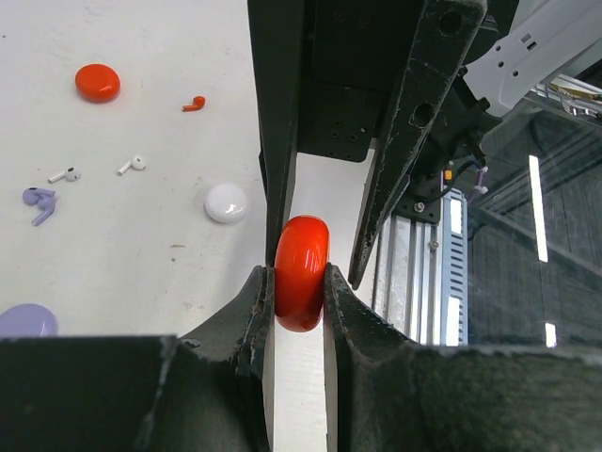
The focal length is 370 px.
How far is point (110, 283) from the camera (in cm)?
37.4
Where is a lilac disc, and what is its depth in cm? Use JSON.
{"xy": [23, 320], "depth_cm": 32.7}
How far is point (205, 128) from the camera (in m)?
0.474
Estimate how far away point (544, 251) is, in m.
0.595
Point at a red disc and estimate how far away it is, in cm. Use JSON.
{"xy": [302, 253], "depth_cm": 13.9}
